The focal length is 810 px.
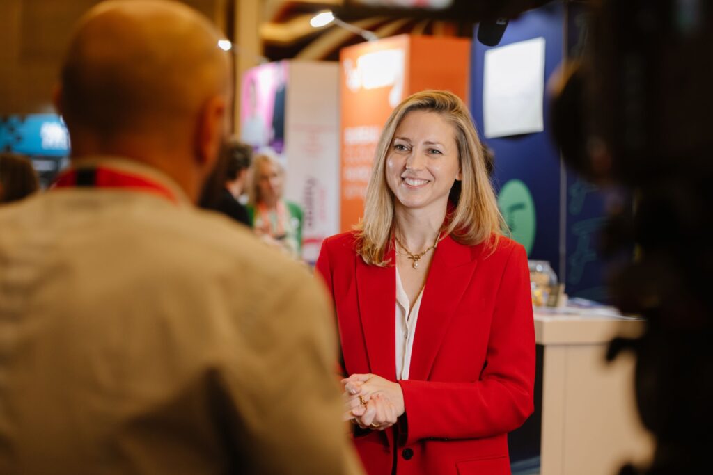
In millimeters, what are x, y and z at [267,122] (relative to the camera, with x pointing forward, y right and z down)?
(10086, -1110, -1434)

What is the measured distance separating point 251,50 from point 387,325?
11316 millimetres

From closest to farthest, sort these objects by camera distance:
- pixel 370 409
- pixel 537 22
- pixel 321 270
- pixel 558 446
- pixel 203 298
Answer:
1. pixel 203 298
2. pixel 370 409
3. pixel 321 270
4. pixel 558 446
5. pixel 537 22

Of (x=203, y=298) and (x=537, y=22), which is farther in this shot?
(x=537, y=22)

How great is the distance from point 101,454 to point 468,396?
141 cm

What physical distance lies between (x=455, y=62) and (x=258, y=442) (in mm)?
6029

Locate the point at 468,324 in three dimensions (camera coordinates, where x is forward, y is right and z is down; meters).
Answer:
(2.25, 0.31, 0.24)

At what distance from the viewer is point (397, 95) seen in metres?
6.80

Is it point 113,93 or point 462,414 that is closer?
point 113,93

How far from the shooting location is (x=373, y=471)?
220 centimetres

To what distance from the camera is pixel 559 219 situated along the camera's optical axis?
615cm

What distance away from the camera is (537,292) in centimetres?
425

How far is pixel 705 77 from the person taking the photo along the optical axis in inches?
26.8

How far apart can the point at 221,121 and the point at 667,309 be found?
587 mm

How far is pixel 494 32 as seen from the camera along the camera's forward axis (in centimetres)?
195

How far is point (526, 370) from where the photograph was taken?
7.29ft

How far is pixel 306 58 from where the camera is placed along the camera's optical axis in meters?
14.4

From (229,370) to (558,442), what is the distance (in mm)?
3124

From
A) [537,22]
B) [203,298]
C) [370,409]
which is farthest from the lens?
[537,22]

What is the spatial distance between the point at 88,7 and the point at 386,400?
10397 mm

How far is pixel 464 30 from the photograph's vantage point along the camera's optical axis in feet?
26.9

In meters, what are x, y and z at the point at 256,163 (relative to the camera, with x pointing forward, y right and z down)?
(6.94, -0.85, -0.63)
